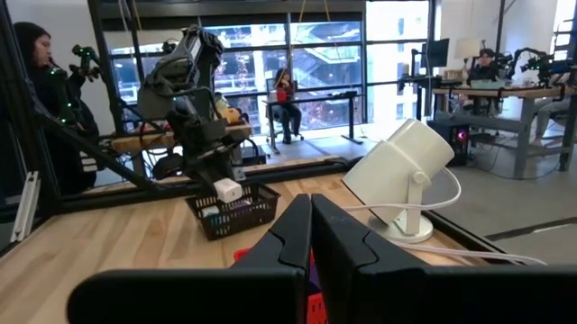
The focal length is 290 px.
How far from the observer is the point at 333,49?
173.44 inches

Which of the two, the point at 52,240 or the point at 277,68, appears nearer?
the point at 52,240

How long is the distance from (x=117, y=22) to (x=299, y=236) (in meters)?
4.08

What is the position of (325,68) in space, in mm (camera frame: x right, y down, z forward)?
(591, -1374, 4446)

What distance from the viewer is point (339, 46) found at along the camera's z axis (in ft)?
14.50

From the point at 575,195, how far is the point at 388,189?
3182 mm

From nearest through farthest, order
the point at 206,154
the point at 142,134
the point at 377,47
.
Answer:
the point at 206,154 → the point at 142,134 → the point at 377,47

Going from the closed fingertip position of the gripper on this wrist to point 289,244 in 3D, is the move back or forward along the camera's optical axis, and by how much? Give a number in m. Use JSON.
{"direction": "back", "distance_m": 0.041}

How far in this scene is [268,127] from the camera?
4284 millimetres

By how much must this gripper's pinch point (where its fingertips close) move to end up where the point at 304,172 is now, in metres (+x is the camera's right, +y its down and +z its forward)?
(0.036, 0.017, 0.678)

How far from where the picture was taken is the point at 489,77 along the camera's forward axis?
3.21 meters

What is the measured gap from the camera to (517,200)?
8.349 ft

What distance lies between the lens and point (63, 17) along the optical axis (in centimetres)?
291.4

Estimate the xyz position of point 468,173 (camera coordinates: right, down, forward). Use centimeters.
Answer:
(202.3, 15.7, 324.1)

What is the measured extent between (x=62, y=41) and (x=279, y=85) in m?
2.50

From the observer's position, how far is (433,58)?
3656mm

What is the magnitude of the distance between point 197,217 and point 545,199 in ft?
10.25

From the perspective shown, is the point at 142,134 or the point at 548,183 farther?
the point at 548,183

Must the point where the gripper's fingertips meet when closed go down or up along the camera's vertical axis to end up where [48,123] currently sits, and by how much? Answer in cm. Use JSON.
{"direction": "up", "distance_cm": 9.4}

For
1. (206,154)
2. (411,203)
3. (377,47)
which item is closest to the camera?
(411,203)

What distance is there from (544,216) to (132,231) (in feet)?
9.38

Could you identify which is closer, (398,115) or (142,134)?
(142,134)

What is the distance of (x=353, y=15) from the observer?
14.355 ft

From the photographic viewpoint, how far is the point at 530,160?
133.90 inches

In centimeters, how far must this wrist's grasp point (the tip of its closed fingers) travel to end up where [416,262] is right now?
5.2

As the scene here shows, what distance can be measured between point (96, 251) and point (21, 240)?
187 mm

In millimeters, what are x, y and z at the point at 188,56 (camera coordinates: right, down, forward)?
(-191, -201, 569)
